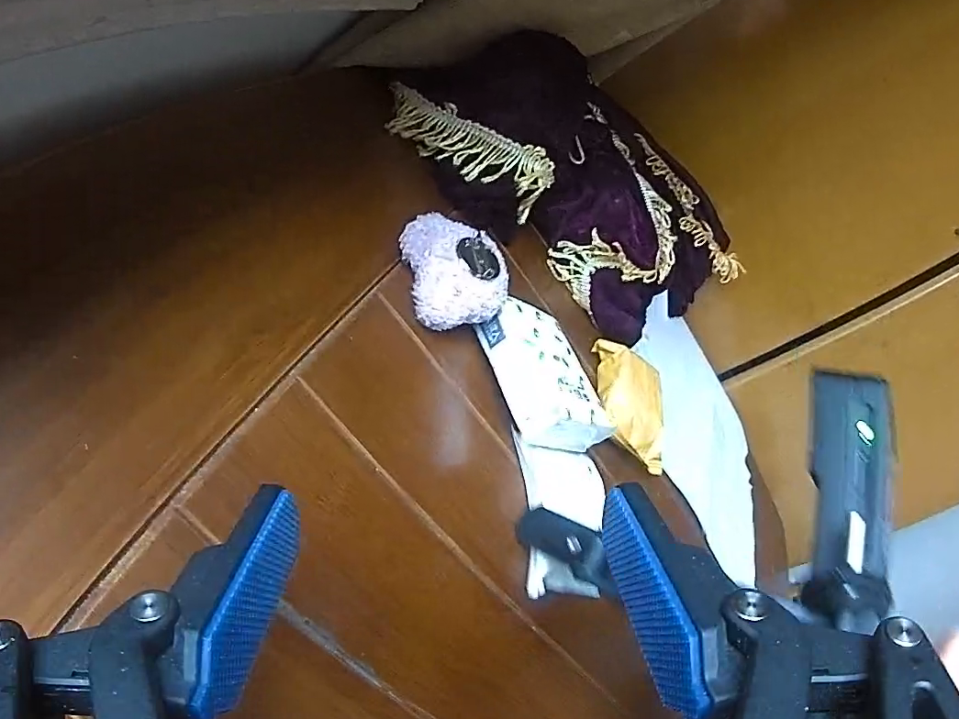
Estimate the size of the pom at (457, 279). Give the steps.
Physical span ~ 5.2 cm
Endpoints: (445, 216), (466, 325)
Apparent span = sqrt((466 - 445)**2 + (325 - 216)**2) = 111 px
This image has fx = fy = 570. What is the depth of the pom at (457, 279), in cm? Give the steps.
Depth = focal length * physical span / apparent span = 570 * 5.2 / 111 = 26.7 cm
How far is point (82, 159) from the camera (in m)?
0.150
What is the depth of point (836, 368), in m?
0.596
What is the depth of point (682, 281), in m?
0.545
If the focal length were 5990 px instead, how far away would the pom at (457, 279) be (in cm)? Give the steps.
Depth = focal length * physical span / apparent span = 5990 * 5.2 / 111 = 280.6 cm
